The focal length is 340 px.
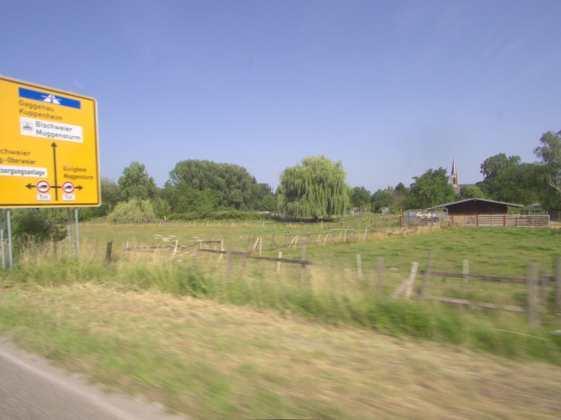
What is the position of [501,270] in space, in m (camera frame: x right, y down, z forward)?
(10.87, 2.87, 16.85)

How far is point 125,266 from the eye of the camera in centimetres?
884

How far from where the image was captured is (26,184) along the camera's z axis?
9.70 metres

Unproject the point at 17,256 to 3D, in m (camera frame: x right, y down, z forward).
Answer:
(-8.80, 1.49, 11.53)

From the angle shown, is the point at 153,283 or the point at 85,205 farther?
the point at 85,205

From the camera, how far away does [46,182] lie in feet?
33.1

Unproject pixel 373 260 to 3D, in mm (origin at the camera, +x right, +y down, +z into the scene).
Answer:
(5653, 2961, 20890)

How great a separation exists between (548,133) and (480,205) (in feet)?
56.6

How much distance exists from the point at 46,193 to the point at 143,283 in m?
4.36

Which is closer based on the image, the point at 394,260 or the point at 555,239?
the point at 394,260

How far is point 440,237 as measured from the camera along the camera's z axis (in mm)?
37539

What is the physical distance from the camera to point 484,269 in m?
17.5

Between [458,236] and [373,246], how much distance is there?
50.0ft

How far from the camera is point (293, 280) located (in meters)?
9.83

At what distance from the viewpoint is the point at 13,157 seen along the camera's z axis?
9.44 metres

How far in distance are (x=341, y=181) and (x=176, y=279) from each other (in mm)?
60873

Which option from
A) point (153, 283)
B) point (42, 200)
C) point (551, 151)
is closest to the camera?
point (153, 283)

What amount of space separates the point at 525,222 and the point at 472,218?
22.7ft

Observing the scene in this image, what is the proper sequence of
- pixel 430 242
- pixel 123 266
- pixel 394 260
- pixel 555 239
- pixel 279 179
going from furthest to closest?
pixel 279 179, pixel 555 239, pixel 430 242, pixel 394 260, pixel 123 266

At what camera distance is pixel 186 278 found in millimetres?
8286

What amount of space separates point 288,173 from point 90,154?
201ft

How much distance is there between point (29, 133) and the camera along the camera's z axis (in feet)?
32.1

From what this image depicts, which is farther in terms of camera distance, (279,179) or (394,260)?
(279,179)
